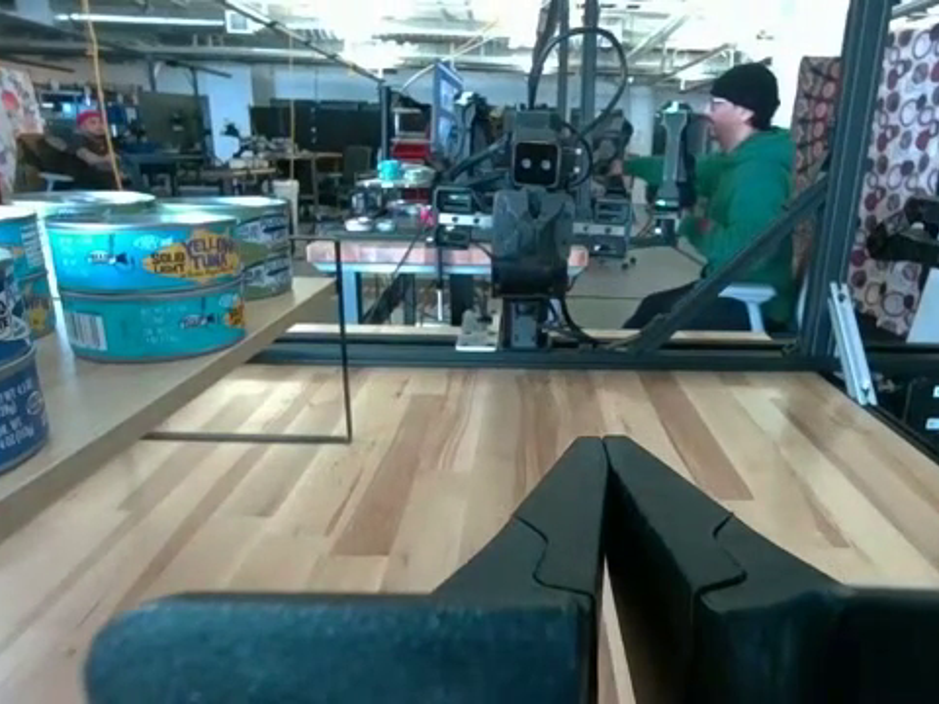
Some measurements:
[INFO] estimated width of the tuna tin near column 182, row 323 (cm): 3.3
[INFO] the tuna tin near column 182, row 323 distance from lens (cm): 31.7
